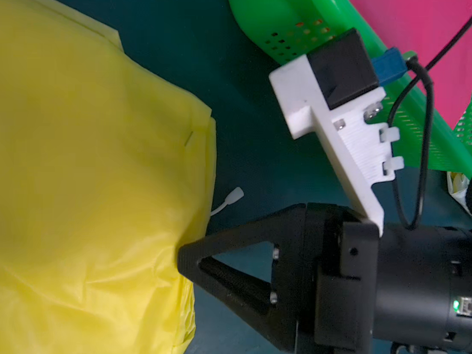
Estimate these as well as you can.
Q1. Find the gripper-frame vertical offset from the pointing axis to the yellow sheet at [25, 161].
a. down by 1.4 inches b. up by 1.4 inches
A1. b

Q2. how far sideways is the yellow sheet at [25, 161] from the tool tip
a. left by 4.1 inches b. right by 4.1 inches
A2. a

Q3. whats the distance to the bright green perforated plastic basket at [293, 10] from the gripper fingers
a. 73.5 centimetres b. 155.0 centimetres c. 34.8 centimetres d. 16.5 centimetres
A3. d

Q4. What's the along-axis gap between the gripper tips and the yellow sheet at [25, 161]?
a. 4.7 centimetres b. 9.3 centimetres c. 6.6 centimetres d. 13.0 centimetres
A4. c

